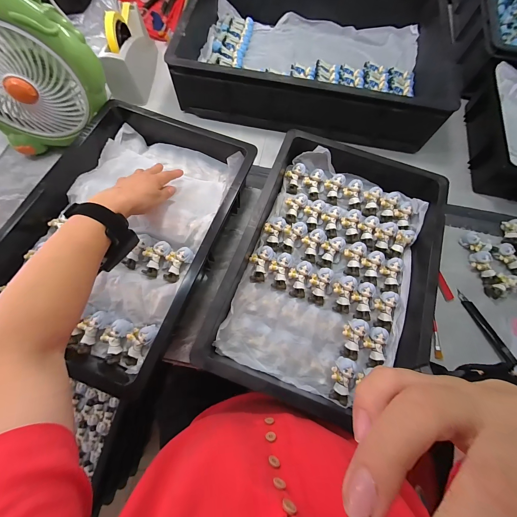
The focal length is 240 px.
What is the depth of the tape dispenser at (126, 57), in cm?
56.4
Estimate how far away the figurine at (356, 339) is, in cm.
38.9
